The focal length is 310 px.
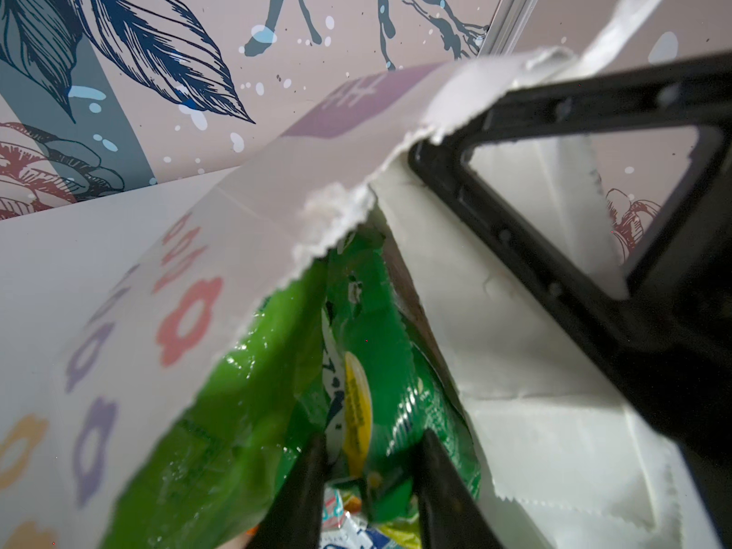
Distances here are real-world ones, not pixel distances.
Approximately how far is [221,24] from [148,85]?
0.337 feet

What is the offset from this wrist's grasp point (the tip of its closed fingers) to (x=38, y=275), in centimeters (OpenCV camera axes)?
(-33.6, -4.8, 22.4)

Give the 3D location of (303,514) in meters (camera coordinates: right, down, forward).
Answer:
(-0.013, 0.047, 0.065)

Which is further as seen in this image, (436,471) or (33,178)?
(33,178)

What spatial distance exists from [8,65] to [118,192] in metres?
0.147

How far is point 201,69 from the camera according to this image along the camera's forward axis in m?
0.355

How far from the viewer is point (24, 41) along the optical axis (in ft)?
0.884

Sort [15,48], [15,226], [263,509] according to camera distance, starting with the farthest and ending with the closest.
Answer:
[15,226]
[15,48]
[263,509]

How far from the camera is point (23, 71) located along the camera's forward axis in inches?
11.10

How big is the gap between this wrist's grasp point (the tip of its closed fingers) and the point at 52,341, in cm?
35.5

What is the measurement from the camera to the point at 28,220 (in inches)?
13.62

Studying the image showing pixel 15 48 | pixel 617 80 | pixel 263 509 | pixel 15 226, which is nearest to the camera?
pixel 617 80

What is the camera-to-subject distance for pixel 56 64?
0.952ft

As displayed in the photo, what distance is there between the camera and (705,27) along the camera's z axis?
336 millimetres

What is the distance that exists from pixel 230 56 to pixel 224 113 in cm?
6.6

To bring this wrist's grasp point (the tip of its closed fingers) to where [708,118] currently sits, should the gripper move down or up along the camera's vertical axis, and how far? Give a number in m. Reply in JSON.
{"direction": "up", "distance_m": 0.073}

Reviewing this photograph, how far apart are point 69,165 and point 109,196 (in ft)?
0.163

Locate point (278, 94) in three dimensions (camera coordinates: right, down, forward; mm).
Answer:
(-121, -234, 424)

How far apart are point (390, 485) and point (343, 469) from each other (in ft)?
0.046

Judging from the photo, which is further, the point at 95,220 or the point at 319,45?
the point at 319,45

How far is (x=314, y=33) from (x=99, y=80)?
0.244 meters

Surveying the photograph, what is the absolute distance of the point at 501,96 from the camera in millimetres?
64

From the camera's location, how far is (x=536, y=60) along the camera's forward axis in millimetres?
65

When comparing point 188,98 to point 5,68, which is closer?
point 5,68

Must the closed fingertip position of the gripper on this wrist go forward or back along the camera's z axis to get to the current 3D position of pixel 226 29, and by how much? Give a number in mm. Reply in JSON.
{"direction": "forward", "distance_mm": 245}

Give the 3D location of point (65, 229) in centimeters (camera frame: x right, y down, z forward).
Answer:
(-33.7, -4.7, 34.8)

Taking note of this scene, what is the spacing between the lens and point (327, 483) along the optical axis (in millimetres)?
94
